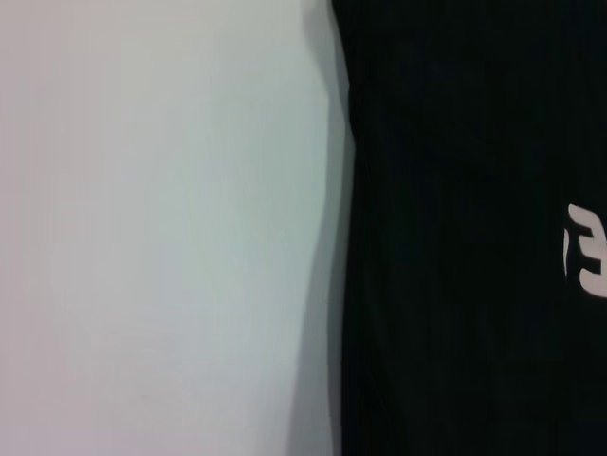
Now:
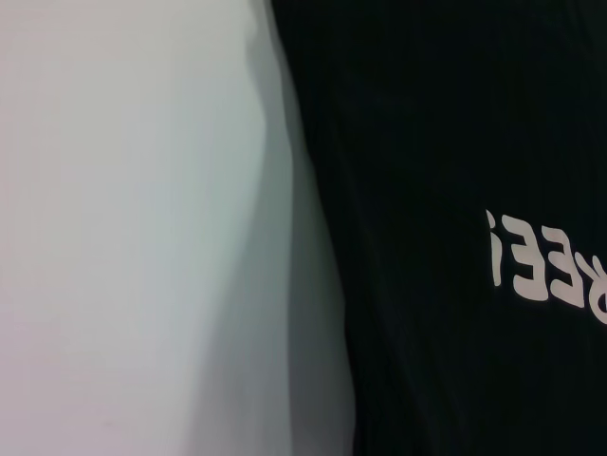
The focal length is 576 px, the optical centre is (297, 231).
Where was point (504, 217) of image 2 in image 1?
[570, 206]
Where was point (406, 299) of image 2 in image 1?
[466, 287]
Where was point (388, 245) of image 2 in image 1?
[448, 229]
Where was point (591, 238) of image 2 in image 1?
out of view
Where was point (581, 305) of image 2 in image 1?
out of view
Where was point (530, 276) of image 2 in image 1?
[598, 271]
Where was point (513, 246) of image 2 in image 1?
[580, 238]
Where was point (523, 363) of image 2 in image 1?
[589, 362]
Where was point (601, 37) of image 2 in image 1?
out of view
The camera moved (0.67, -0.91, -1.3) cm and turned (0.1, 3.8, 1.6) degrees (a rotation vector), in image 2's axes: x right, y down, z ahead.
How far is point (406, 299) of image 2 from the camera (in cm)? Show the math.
Match in image 1: (466, 287)
Lens distortion: small
With the camera's turn undone = (466, 287) rotated by (-0.1, -3.8, -1.6) degrees = (427, 283)
Disparity in x = 427 - 406 = 21 px
Pixels from centre = 427 - 297 = 130 px
Depth = (focal length * move right - pixels from centre * move ahead) / disparity = (576 * 0.67 - 130 * (-1.3)) / 21 = (385.92 - (-169)) / 21 = 554.92 / 21 = 26.4 cm
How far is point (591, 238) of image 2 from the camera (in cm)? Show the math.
Match in image 1: out of view, so can't triangulate
Depth by eye ≈ 41.6 cm
